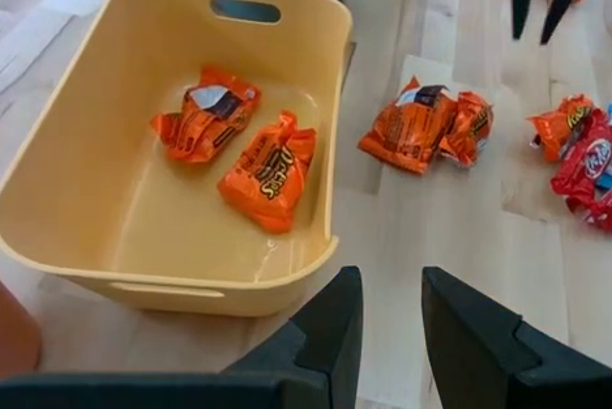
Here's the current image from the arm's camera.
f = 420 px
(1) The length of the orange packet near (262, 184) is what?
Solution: approximately 6.8 centimeters
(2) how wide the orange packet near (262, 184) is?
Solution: approximately 4.4 centimeters
